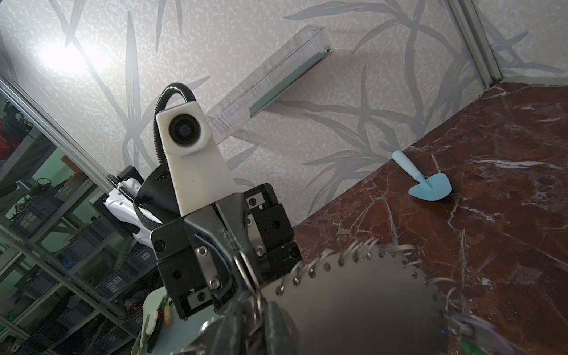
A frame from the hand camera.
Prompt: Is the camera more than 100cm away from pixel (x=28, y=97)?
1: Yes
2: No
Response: 2

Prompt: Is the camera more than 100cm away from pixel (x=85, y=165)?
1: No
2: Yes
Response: 1

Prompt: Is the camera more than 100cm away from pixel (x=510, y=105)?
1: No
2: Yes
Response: 1

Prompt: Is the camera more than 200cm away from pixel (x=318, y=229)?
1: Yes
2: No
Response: 2

